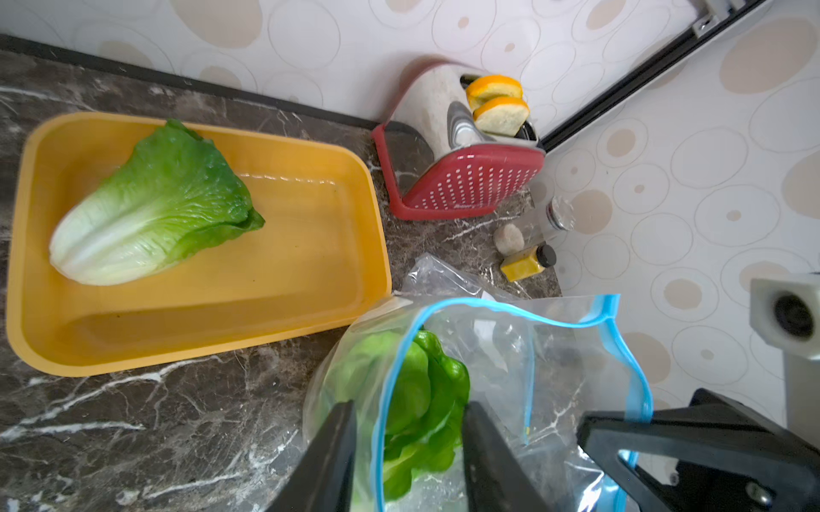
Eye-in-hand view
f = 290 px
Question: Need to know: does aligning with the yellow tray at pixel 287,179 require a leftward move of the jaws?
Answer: Yes.

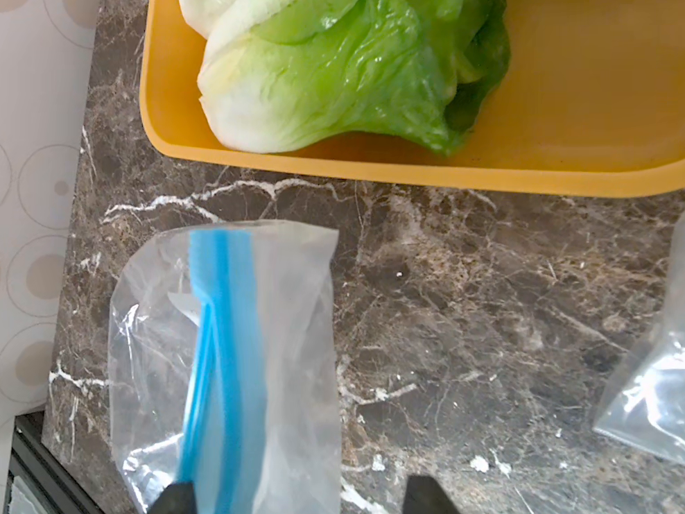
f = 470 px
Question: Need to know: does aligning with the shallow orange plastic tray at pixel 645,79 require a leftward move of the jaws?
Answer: No.

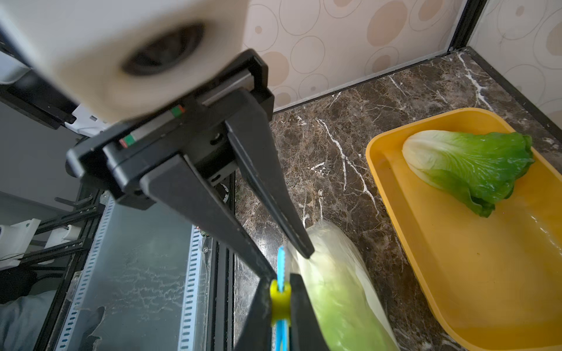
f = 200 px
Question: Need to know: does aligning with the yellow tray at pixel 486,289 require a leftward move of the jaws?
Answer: No.

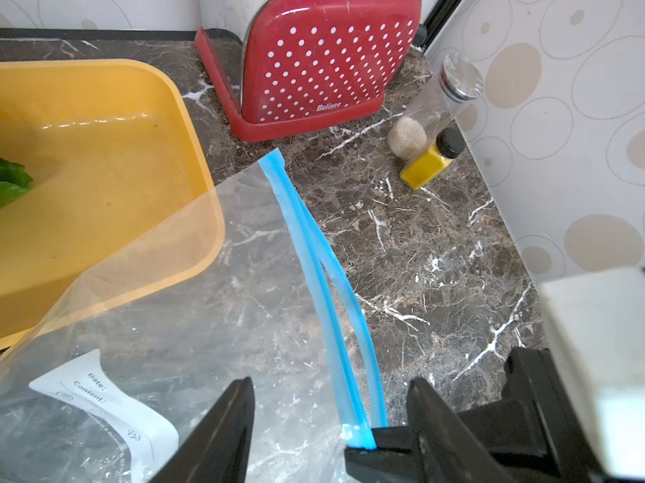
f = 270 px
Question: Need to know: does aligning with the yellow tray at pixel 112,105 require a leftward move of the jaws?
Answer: Yes.

